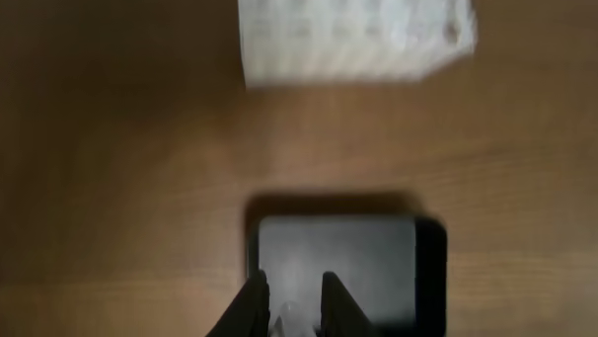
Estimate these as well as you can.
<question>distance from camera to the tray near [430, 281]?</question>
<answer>317 millimetres.</answer>
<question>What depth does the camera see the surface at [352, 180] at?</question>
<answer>330 millimetres.</answer>
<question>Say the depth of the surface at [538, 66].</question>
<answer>362 millimetres.</answer>
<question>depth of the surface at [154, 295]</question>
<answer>300 millimetres.</answer>
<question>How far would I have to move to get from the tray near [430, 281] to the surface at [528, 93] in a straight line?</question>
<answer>236 millimetres.</answer>
